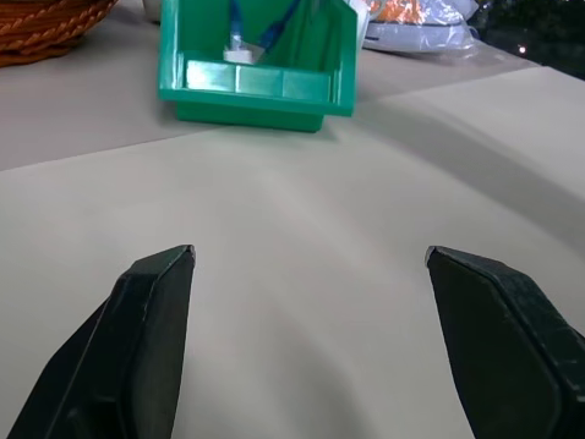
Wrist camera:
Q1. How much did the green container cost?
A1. Can't tell from the photo.

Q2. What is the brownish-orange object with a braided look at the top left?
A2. Part of a woven basket.

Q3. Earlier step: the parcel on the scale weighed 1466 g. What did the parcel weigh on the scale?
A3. 1466 g.

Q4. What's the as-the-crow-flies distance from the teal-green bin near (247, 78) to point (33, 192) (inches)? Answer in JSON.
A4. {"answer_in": 5.6}

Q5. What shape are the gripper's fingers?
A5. They are angular wedges that get narrower toward their tips.

